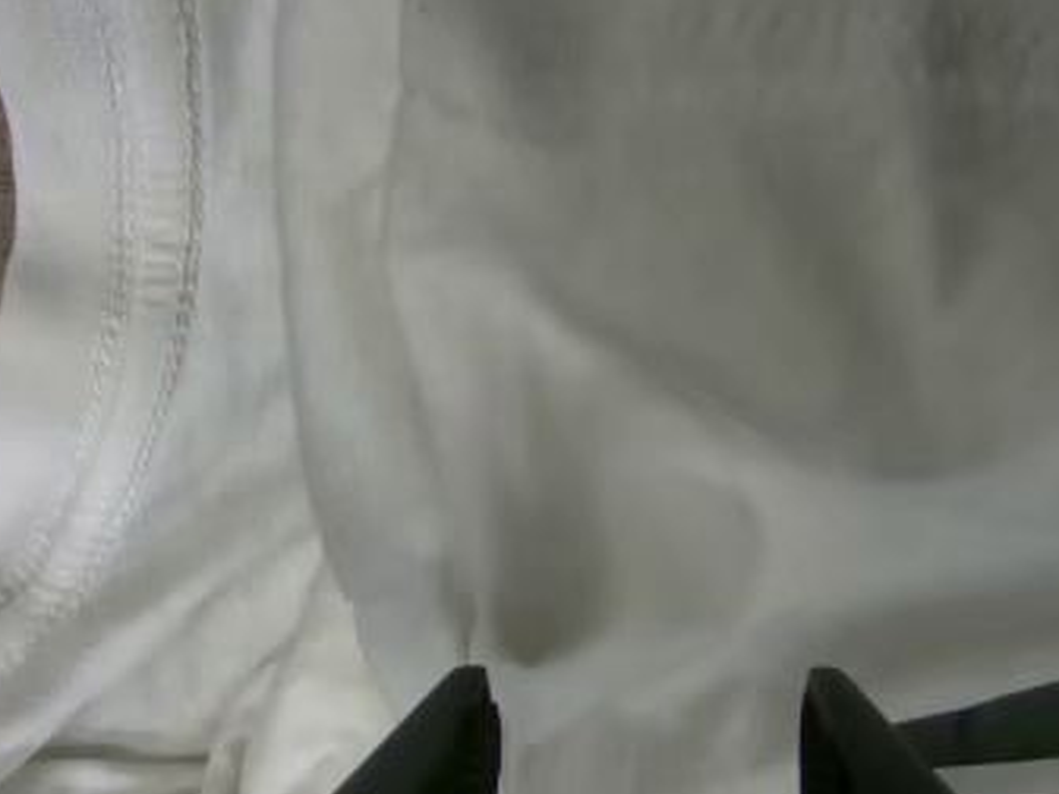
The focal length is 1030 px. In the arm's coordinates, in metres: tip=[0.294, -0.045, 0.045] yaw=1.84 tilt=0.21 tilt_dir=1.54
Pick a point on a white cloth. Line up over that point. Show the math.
White cloth: at (877, 231)
Going straight down, the gripper lands at: (573, 412)
Error right in the image ≈ 0.043 m
Error up in the image ≈ 0.023 m
Image right, in the arm's axes = (cos(yaw), sin(yaw)) = (cos(1.84), sin(1.84)) = (-0.266, 0.964)
Image up, in the arm's axes = (-sin(yaw), cos(yaw)) = (-0.964, -0.266)
Move = error right · image right + error up · image up = 0.043 · (-0.266, 0.964) + 0.023 · (-0.964, -0.266) = (-0.034, 0.035) m
Goal = tip + move = (0.294, -0.045) + (-0.034, 0.035) = (0.260, -0.010) m
Distance to move = √((-0.034)² + 0.035²) = 0.049 m
Lined up before moving (within 0.02 m)? 0.049 ≥ 0.02, so no
